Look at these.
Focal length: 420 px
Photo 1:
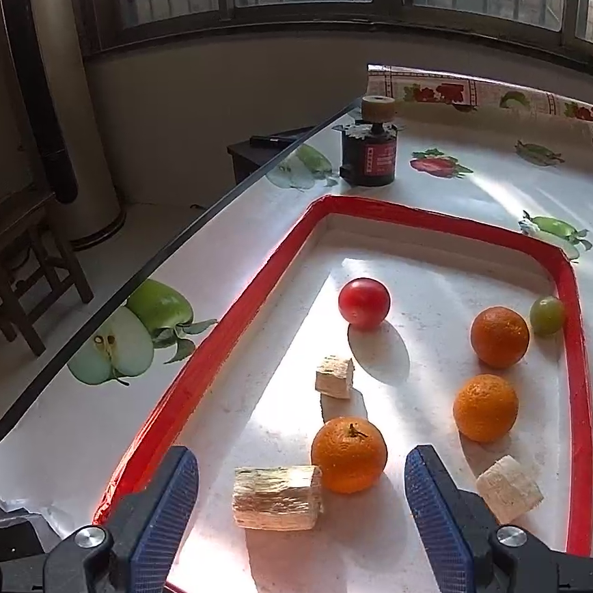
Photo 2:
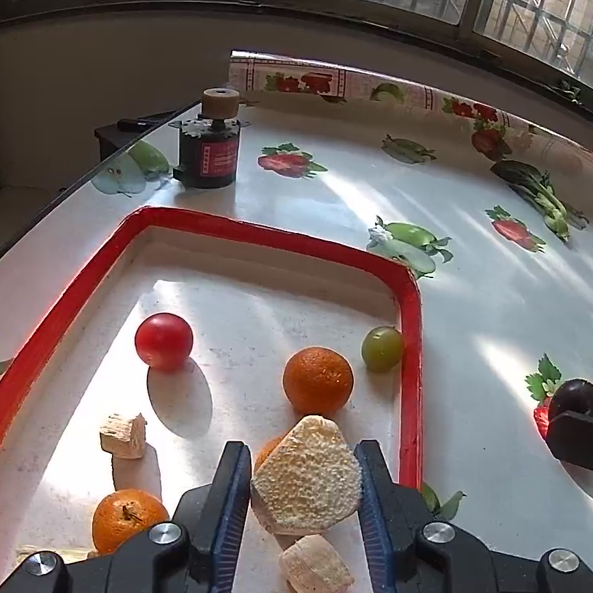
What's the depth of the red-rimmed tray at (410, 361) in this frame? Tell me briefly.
Approximately 24.0 centimetres.

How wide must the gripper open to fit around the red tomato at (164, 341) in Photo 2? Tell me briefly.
About 3.2 centimetres across.

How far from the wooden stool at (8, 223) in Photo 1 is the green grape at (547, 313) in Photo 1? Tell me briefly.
That's roughly 149.0 centimetres.

